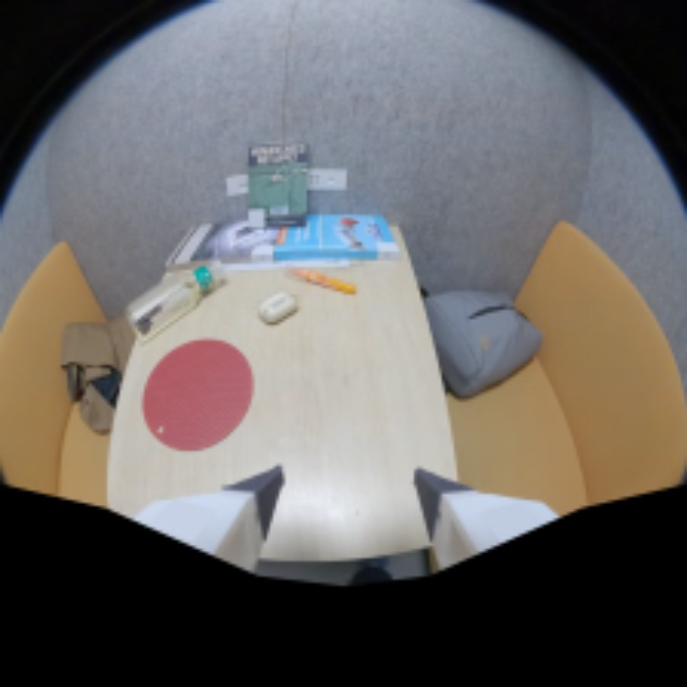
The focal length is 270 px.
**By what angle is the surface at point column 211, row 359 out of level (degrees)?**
2

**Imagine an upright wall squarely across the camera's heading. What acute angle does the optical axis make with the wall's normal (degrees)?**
49

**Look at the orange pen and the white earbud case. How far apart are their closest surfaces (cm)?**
7.0

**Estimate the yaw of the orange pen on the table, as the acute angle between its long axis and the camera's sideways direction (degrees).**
24

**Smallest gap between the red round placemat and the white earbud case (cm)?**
6.0

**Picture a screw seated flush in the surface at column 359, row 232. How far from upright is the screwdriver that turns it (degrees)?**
2

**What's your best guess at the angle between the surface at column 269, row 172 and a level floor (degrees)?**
74

